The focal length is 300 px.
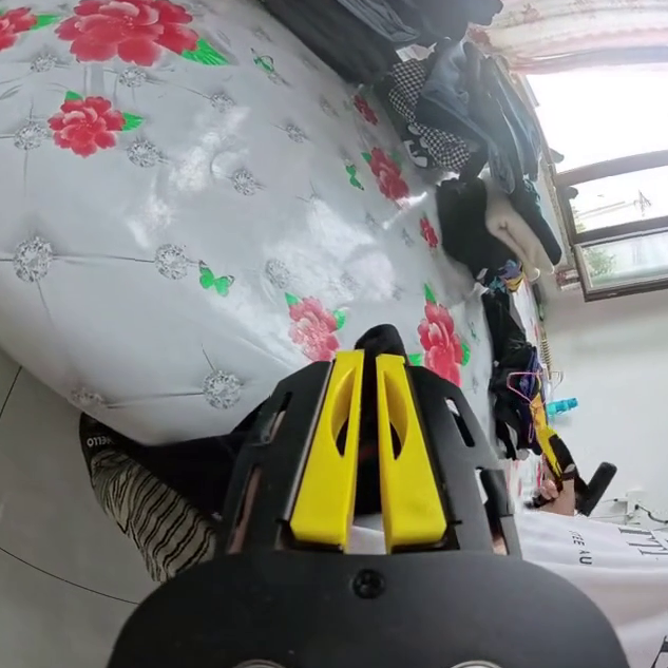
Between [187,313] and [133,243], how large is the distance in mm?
82

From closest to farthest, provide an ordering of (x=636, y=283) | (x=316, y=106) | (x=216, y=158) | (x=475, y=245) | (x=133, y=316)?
(x=133, y=316) < (x=216, y=158) < (x=316, y=106) < (x=475, y=245) < (x=636, y=283)

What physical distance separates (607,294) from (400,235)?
212.3 cm

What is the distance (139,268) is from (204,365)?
0.344 ft

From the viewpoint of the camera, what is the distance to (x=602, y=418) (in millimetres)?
1573

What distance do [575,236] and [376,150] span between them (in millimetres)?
2424

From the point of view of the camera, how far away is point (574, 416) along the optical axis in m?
1.755

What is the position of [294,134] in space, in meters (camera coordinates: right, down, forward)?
(-0.069, -0.310, 0.408)

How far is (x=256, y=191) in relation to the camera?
1.125 ft

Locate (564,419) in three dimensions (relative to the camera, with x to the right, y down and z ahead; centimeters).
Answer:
(179.7, 65.9, 181.2)

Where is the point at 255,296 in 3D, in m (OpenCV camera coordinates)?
(-0.086, -0.042, 0.320)

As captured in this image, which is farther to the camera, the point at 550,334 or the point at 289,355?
the point at 550,334

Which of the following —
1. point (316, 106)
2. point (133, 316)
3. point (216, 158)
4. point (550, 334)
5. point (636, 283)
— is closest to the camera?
point (133, 316)

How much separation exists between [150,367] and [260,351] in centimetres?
11.3

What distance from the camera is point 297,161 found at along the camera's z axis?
1.323 ft

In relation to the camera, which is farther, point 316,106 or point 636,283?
point 636,283

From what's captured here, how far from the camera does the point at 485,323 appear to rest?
91.7 cm

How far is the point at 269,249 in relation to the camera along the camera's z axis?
345 mm

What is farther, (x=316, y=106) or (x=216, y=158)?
(x=316, y=106)

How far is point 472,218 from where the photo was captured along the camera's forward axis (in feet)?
2.490

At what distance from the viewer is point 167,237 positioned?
255 millimetres

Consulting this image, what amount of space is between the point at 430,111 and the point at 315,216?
441 millimetres

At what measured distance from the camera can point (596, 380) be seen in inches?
67.47
